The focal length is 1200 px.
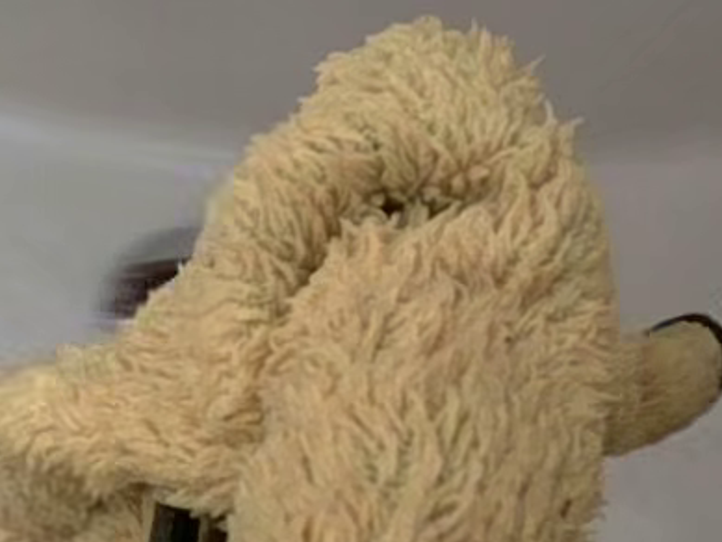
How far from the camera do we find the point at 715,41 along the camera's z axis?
1.241 feet

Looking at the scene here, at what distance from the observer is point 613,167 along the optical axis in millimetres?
427

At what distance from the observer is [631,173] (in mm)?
425

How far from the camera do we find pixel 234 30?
0.44 meters

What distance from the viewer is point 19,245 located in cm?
50.9

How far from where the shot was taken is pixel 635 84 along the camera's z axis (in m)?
0.40

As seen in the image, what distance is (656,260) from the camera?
1.379 ft

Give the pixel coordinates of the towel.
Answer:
(401,401)
